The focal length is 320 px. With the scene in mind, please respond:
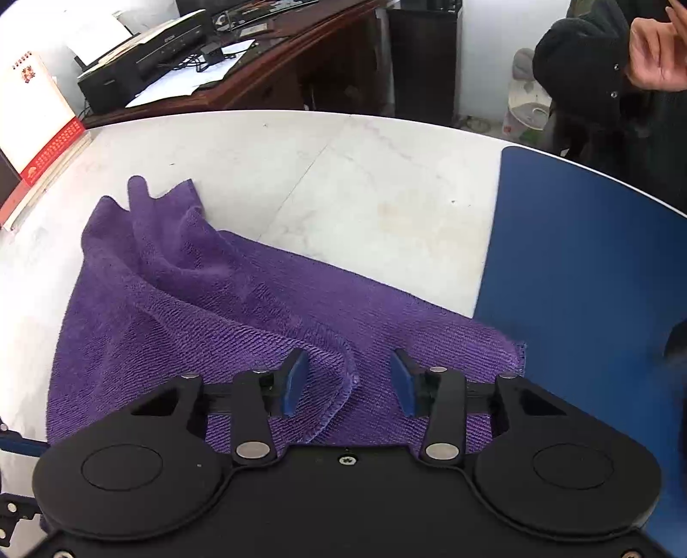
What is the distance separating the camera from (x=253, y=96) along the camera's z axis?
62.7 centimetres

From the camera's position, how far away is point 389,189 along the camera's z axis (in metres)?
0.238

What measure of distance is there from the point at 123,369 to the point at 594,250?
34.1 cm

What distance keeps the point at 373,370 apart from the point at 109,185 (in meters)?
0.414

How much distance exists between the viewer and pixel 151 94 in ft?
1.777

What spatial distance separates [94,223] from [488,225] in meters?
0.335

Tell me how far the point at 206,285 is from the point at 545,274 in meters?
0.222

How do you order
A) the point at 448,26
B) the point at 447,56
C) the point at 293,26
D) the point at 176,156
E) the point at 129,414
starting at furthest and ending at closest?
the point at 447,56
the point at 448,26
the point at 293,26
the point at 176,156
the point at 129,414

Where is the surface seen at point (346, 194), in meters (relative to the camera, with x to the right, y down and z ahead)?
(-0.001, -0.070, 0.241)

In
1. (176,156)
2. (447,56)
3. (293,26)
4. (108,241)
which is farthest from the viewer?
(447,56)

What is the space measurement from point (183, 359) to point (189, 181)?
0.630ft

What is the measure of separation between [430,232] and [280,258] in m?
0.103

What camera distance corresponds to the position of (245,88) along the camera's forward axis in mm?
559

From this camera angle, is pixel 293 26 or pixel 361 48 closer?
pixel 293 26

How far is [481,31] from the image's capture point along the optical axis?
104.6 cm

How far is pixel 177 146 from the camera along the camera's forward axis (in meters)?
0.338

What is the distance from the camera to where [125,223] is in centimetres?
23.5

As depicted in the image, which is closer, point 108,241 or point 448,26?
point 108,241

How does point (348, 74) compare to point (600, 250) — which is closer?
point (600, 250)

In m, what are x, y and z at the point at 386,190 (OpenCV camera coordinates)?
(0.029, -0.073, 0.238)

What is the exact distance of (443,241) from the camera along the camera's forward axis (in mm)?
206

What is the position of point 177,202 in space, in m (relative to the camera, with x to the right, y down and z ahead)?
(-0.155, -0.076, 0.257)

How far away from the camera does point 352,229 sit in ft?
0.727
